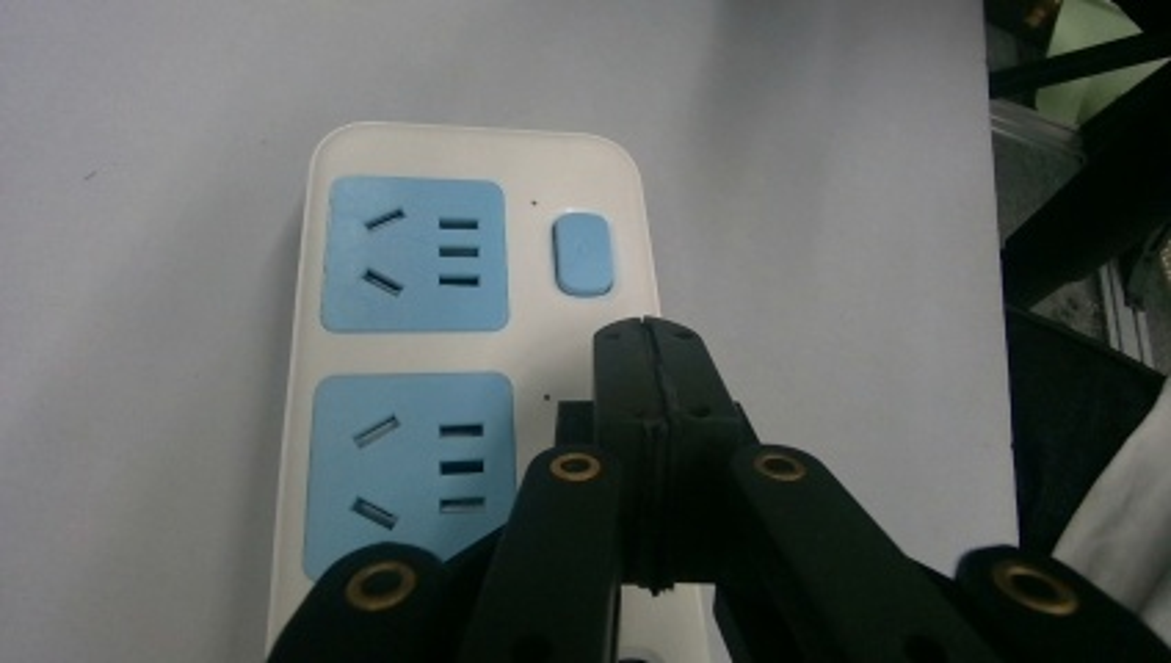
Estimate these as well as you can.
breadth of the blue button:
0.4 inches
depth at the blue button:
4.8 inches
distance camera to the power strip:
4.7 inches
